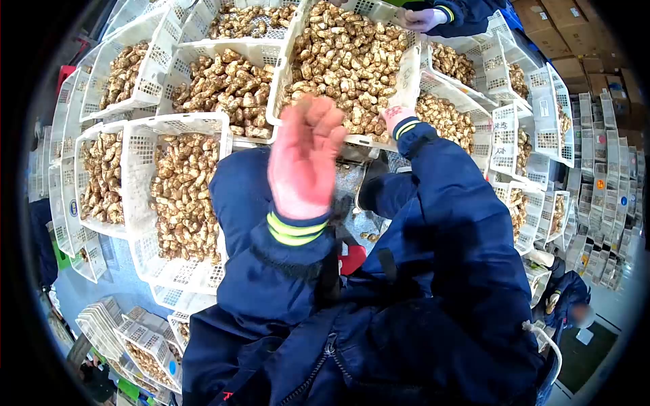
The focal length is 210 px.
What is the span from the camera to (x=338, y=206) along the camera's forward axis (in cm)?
83.6

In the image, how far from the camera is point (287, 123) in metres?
0.204

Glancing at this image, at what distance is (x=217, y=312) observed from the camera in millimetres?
223

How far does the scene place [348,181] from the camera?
817 mm

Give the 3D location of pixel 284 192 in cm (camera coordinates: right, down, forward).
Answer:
(-5.6, -1.0, 20.5)

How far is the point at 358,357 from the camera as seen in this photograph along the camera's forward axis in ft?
0.482

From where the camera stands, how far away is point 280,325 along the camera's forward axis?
0.234 m

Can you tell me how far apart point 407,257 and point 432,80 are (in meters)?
0.691

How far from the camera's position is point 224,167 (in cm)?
29.6

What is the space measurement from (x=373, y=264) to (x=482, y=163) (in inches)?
29.10

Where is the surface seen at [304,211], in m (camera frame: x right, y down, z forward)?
(-0.038, 0.009, 0.216)

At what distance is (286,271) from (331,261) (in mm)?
198

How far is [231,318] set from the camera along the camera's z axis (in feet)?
0.729

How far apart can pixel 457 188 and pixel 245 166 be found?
1.090 feet

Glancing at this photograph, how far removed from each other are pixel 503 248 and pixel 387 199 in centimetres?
39.1

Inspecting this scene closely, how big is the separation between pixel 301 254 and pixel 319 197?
6.5 centimetres

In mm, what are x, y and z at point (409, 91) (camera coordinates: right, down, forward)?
(191, -308, 496)

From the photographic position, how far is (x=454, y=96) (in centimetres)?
69.7
